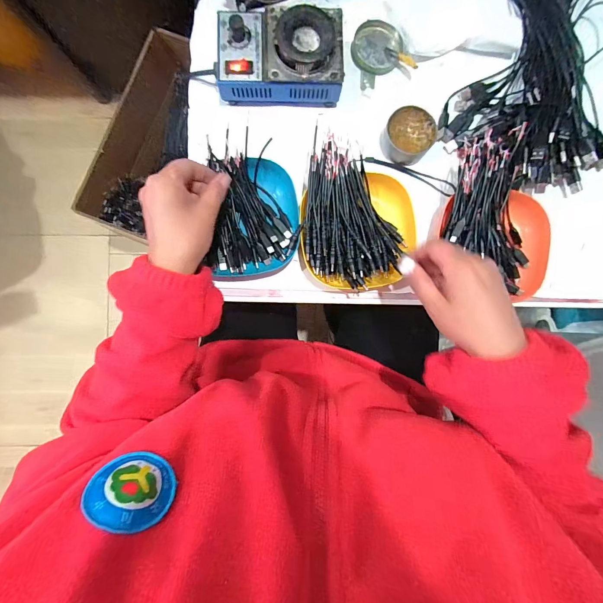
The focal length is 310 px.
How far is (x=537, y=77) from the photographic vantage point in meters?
0.39

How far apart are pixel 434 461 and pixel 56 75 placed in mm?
1214

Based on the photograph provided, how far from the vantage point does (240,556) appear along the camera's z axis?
17.0 cm

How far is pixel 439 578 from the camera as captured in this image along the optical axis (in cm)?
17.9

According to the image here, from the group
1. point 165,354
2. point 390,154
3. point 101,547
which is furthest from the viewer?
point 390,154

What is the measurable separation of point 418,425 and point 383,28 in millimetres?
490

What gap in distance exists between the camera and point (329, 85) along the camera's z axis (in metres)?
0.38

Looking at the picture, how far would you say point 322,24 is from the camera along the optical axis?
0.36 m

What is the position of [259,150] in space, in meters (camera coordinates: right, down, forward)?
(-0.050, -0.178, 0.371)

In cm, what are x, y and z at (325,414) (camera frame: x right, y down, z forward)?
(2.1, 9.9, 27.7)

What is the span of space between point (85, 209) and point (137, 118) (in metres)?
0.24

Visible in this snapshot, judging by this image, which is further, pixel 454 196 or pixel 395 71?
pixel 395 71

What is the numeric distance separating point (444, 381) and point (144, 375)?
11.33 inches

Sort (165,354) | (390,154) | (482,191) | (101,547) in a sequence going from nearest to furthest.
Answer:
(101,547) → (165,354) → (482,191) → (390,154)

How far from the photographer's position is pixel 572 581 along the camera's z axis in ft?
0.60

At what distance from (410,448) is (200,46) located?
53.6 centimetres

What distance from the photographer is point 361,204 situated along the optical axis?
37.6cm

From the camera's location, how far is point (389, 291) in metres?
0.41

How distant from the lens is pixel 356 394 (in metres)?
0.35

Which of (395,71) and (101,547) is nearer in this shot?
(101,547)

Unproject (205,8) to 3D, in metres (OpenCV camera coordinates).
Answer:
(-0.127, -0.387, 0.415)

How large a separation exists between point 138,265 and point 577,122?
0.55m

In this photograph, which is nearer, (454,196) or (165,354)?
(165,354)
